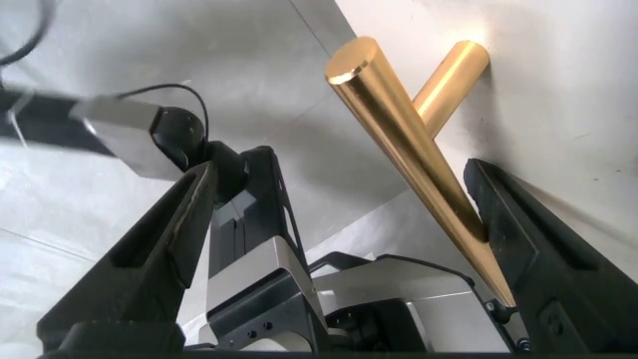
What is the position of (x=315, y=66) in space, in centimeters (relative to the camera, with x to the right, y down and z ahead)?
(-0.6, -21.3, 62.4)

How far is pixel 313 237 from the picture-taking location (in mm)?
1051

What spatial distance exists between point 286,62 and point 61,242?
683 millimetres

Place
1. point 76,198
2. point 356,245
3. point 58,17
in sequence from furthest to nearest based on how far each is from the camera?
1. point 356,245
2. point 76,198
3. point 58,17

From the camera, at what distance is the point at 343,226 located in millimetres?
1027

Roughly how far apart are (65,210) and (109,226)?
93 millimetres

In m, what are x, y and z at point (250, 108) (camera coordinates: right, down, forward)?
(-0.141, -0.145, 0.680)

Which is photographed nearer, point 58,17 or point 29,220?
point 58,17

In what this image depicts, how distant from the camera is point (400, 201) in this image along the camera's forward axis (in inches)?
36.19

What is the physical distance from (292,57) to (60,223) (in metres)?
0.638

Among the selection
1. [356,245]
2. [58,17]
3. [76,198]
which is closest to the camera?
[58,17]

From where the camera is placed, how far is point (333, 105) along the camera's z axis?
0.694 metres

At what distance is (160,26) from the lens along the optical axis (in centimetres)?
54.4

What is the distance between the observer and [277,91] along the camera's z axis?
66.0 centimetres

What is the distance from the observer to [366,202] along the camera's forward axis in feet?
3.109

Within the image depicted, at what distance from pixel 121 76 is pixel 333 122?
0.420m

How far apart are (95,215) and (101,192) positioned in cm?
7.6

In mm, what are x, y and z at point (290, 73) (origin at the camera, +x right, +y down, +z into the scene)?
(-54, -201, 630)

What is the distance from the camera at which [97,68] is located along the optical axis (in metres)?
0.576

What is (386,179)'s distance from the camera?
0.880 meters

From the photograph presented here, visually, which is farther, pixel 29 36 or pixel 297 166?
pixel 297 166

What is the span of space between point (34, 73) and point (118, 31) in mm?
172

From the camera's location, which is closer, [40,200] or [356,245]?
[40,200]
